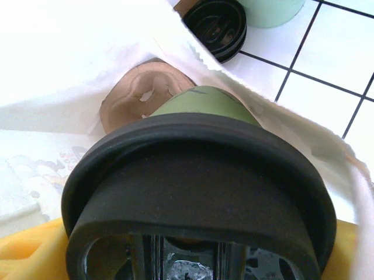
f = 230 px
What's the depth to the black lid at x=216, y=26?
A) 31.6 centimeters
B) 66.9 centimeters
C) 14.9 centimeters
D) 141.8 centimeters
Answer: A) 31.6 centimeters
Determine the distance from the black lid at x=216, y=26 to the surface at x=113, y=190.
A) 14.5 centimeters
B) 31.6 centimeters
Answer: B) 31.6 centimeters
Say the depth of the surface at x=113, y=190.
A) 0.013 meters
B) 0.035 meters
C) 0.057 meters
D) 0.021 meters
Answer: C) 0.057 meters
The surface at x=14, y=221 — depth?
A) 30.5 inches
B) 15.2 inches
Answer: B) 15.2 inches
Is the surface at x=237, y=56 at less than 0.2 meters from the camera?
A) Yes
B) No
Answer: B) No
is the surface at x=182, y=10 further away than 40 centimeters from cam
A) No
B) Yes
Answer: A) No
